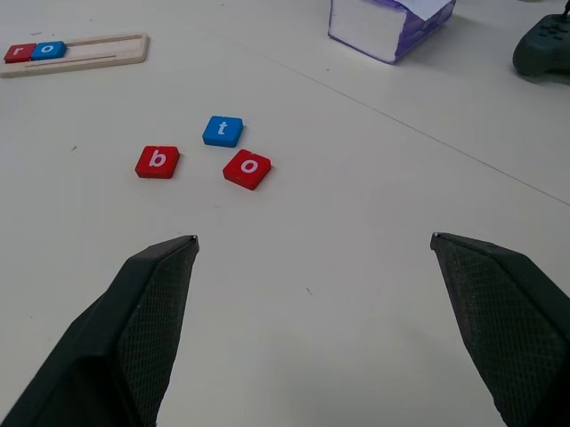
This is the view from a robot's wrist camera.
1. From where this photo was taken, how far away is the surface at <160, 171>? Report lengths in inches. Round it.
11 in
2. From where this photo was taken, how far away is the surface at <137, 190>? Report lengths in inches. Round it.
11 in
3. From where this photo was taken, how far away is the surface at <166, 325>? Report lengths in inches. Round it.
3 in
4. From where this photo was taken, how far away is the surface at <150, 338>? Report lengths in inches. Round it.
3 in
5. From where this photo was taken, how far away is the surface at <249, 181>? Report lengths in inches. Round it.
11 in
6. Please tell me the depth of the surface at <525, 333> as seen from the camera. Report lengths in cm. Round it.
7 cm
